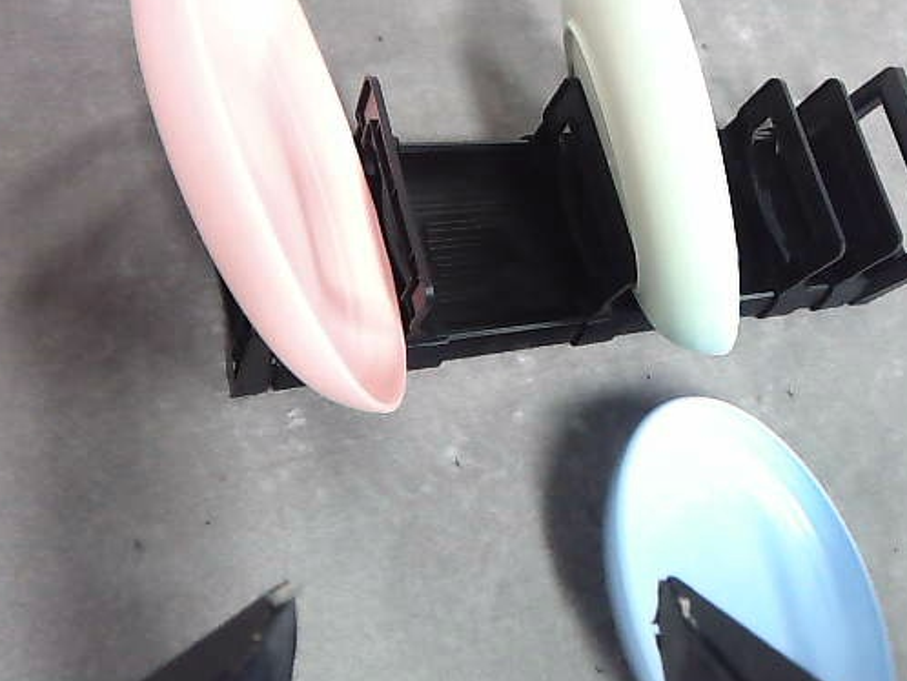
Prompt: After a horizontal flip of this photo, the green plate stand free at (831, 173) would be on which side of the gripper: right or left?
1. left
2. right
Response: 1.

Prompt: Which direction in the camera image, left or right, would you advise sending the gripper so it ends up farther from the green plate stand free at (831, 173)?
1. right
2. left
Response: 2.

